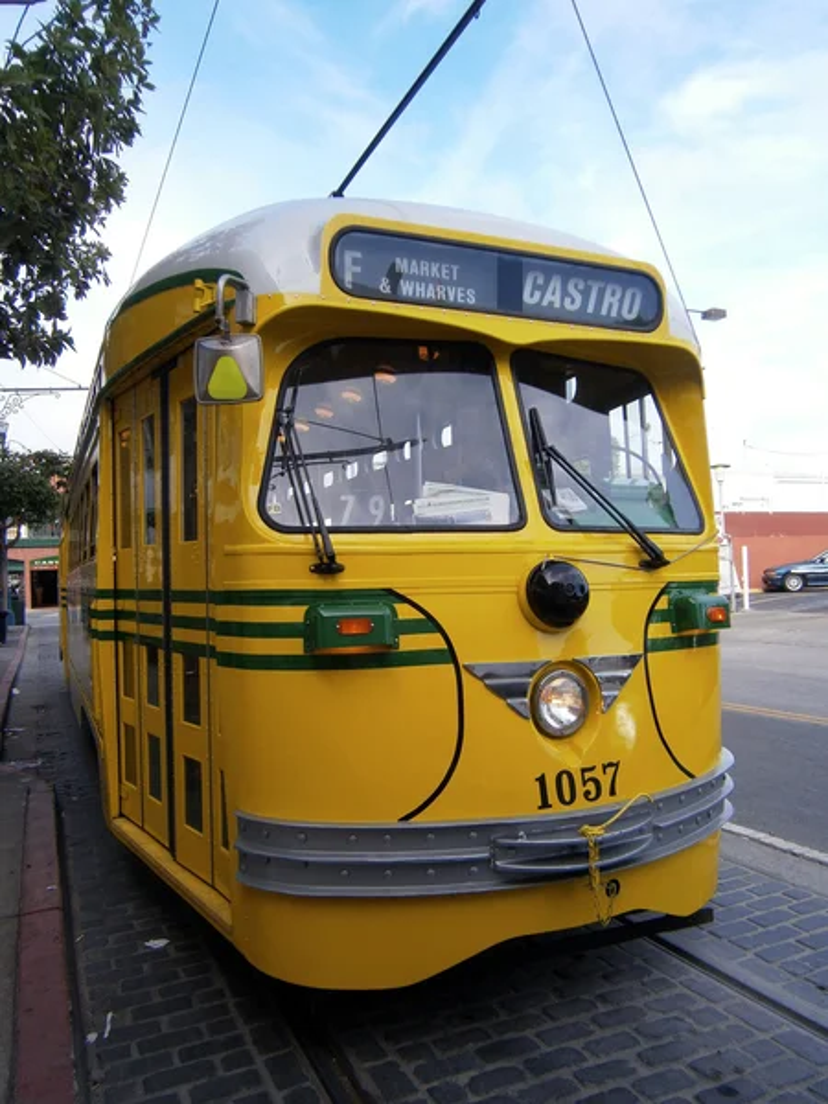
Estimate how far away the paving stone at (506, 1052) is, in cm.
327.3
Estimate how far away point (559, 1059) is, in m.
3.19
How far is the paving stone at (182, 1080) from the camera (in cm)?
319.9
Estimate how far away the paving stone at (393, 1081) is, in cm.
309.4
